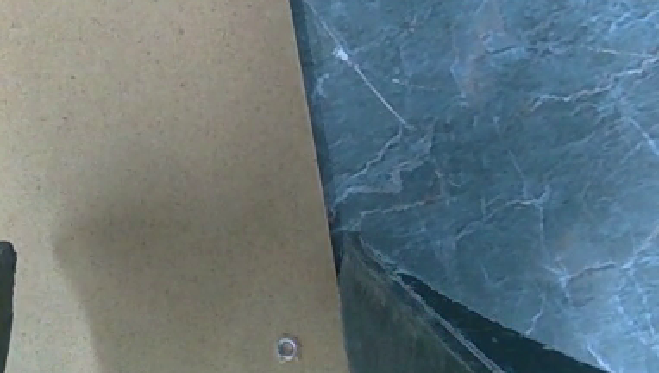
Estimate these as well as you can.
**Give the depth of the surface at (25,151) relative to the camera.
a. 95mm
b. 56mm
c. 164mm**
c

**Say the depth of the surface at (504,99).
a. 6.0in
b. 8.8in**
a

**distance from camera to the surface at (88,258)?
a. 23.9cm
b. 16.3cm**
b

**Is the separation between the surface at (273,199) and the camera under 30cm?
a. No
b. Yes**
b

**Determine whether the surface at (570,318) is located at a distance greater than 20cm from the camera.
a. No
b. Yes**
a

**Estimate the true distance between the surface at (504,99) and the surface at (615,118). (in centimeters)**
1.9cm

